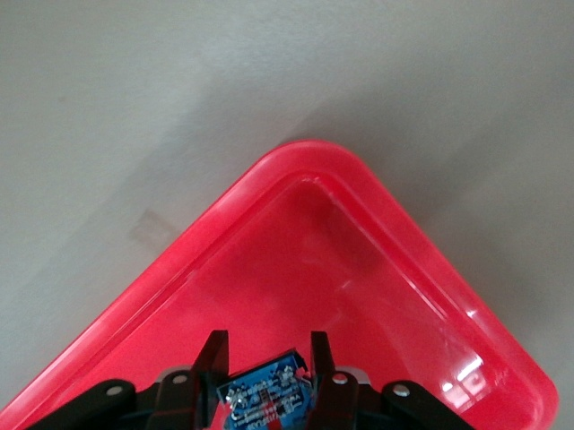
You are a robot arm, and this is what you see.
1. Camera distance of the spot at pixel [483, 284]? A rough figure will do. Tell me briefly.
Estimated at 228mm.
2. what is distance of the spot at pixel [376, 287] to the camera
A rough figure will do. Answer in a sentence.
I'd say 223mm.
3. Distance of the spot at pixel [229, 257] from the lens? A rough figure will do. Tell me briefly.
Somewhere near 211mm.
